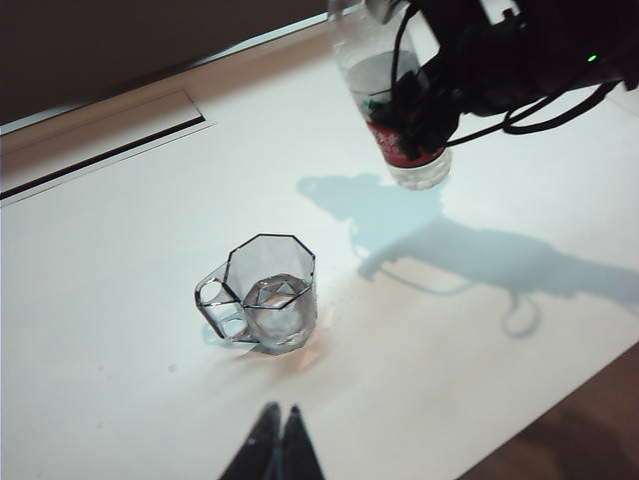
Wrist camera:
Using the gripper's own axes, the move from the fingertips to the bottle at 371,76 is 4.1 centimetres to the right, 2.0 centimetres up and 30.9 centimetres forward.
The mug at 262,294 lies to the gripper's left.
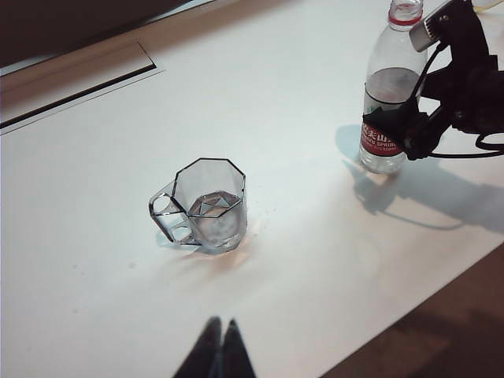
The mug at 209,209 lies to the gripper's left.
